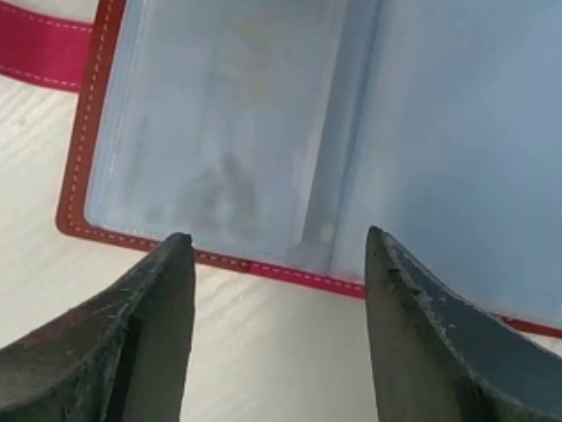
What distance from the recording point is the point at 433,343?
0.294 ft

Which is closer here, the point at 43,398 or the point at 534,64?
the point at 43,398

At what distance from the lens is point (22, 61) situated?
0.670 ft

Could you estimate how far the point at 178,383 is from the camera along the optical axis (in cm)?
12.6

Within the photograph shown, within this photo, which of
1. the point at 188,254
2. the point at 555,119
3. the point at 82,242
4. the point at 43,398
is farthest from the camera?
the point at 82,242

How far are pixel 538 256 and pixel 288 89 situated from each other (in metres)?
0.078

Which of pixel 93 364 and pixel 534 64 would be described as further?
pixel 534 64

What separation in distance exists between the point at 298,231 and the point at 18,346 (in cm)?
10.5

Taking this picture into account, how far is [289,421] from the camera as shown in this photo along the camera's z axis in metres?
0.196

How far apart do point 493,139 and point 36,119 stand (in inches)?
5.22

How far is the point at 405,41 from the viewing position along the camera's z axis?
182 millimetres

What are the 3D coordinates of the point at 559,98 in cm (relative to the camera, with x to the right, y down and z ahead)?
(7.1, -2.9, 17.4)

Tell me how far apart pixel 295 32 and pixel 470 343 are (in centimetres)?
12.0

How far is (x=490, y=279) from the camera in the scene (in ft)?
0.574

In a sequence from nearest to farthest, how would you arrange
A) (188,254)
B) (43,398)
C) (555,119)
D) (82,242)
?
(43,398)
(188,254)
(555,119)
(82,242)

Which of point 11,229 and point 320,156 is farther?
point 11,229

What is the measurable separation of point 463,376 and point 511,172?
0.109m

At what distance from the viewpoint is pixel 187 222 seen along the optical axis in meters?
0.191

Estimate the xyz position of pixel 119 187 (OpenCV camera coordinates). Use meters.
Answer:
(-0.045, -0.007, 0.196)

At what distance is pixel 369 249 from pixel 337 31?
0.228 ft

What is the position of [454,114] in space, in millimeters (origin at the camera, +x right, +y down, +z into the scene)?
(45, -25, 179)

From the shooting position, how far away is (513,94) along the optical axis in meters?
0.176

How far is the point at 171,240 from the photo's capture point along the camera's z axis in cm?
13.7
